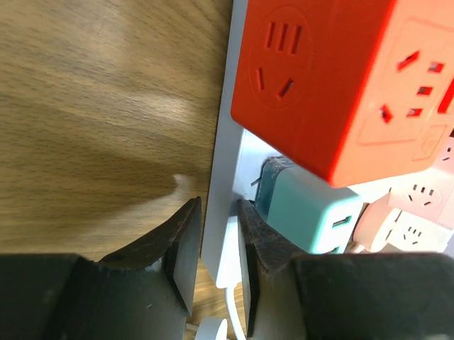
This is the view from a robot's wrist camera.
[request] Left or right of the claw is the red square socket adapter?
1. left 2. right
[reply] 2
